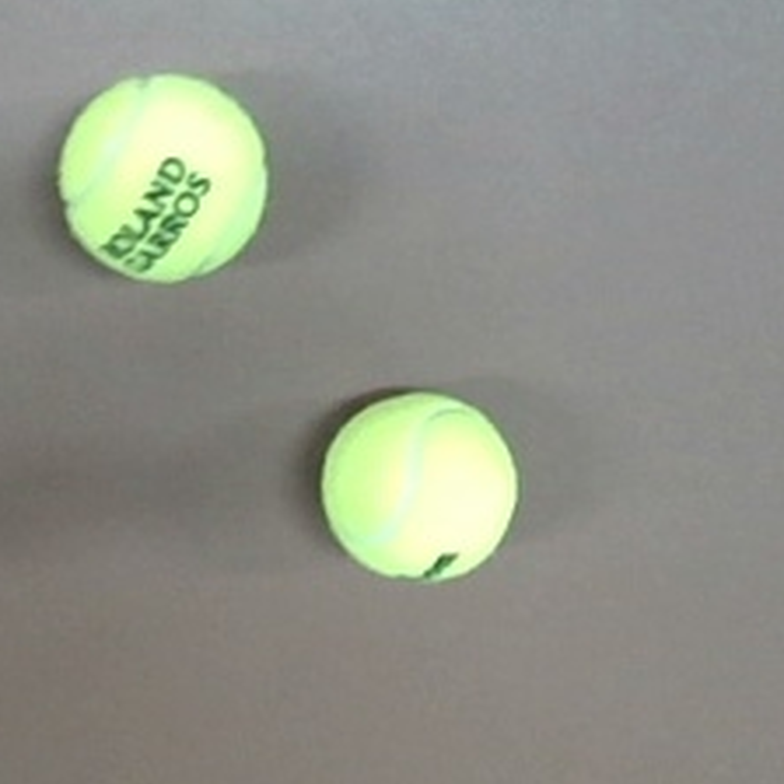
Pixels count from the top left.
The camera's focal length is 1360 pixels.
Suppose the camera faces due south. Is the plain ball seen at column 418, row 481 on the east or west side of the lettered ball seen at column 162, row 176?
West
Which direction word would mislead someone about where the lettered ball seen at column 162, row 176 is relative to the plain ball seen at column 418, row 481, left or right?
Right
